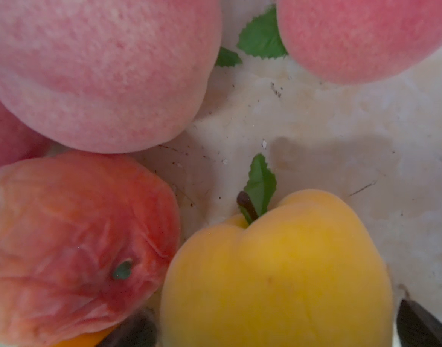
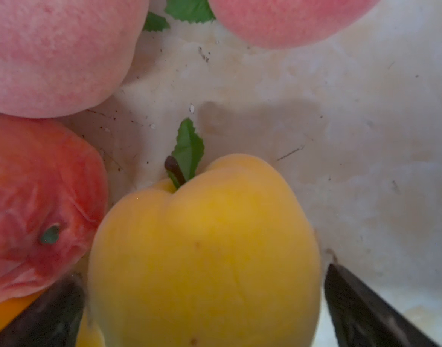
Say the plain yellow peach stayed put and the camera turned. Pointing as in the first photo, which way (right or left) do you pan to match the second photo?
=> right
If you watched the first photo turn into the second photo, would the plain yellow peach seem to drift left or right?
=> left
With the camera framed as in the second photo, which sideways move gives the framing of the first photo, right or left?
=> left
